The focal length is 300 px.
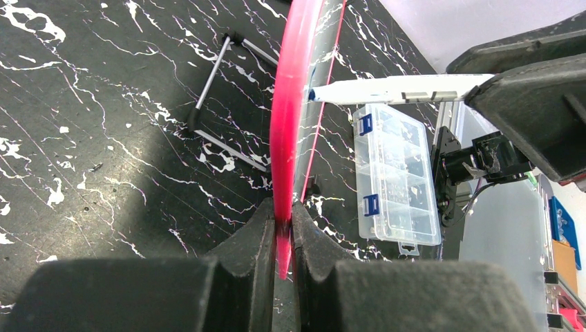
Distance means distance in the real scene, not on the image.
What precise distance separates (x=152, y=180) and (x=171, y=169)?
20mm

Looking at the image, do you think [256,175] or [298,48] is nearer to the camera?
[298,48]

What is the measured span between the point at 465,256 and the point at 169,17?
61.1cm

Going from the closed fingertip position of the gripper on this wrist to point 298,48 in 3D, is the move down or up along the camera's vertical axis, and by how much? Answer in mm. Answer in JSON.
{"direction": "up", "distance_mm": 46}

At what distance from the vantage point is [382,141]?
424 mm

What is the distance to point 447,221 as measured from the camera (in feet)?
1.777

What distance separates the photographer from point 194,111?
1.002ft

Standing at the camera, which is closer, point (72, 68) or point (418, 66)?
point (72, 68)

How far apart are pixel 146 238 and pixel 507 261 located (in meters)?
0.741

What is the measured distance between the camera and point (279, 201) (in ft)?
0.342

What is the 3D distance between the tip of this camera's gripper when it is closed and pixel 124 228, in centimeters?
16.9

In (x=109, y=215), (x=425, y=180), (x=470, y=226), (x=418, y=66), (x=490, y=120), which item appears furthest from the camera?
(x=418, y=66)

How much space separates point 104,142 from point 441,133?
0.584m

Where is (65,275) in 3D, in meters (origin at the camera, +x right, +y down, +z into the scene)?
(-0.025, 0.012, 0.033)

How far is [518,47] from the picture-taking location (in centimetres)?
10.9

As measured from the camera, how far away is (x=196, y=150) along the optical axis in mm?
303

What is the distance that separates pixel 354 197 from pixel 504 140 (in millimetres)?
271

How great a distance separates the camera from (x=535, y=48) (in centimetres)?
11.1

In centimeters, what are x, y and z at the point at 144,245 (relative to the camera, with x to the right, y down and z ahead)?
(-12.2, 6.5, 25.2)

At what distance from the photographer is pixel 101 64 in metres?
0.271

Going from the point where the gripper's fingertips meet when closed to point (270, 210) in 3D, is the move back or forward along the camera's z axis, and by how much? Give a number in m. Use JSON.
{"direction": "back", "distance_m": 0.028}

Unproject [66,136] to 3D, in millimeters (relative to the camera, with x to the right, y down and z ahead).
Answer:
(-180, -26, 241)

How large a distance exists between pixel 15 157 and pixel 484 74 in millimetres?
297

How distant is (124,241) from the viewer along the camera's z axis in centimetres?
24.5

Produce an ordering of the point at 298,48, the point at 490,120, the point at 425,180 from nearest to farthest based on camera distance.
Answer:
the point at 298,48, the point at 490,120, the point at 425,180

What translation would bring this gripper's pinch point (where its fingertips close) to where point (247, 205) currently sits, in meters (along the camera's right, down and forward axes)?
(-0.040, 0.021, 0.171)
